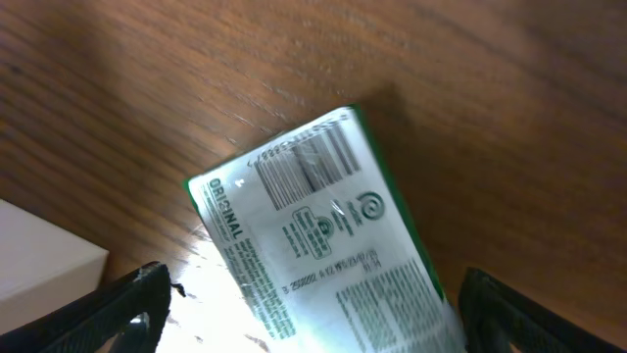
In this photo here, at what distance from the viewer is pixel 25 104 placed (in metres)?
0.127

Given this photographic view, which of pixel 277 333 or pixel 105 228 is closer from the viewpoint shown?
pixel 277 333

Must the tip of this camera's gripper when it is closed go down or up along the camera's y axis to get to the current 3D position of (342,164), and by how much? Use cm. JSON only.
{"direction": "up", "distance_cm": 3.8}

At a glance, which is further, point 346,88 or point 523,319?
point 346,88

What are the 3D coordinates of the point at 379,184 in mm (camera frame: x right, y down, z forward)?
(17, 2, 80)

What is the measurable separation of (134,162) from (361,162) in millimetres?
92

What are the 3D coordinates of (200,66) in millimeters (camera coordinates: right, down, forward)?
(-40, -40, 116)

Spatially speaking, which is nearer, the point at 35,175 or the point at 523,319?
the point at 523,319

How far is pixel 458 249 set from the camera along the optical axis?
110 millimetres

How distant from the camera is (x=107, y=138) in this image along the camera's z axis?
124 millimetres

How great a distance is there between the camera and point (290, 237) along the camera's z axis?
0.084 m

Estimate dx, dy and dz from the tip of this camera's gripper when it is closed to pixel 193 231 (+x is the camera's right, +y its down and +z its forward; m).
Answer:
(-0.045, -0.013, 0.028)

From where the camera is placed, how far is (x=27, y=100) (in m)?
0.127

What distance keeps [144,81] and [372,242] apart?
0.102m

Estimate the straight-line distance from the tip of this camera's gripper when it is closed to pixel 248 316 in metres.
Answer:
0.041

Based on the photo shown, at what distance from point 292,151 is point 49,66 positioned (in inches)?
4.44

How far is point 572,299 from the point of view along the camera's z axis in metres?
0.106

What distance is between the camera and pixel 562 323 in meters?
0.062

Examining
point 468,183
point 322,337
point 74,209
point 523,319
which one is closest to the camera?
point 523,319

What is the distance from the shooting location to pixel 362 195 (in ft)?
0.263

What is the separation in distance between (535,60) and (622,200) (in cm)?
5.3

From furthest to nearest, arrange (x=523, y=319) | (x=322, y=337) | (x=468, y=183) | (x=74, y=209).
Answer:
(x=74, y=209) → (x=468, y=183) → (x=322, y=337) → (x=523, y=319)

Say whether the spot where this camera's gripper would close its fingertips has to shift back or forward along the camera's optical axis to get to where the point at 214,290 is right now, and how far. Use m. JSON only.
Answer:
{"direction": "forward", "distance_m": 0.029}

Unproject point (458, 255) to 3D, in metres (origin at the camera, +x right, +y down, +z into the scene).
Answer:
(0.051, 0.028, 0.110)

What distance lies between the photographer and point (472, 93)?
104 mm

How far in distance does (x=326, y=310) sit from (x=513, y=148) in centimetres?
8.0
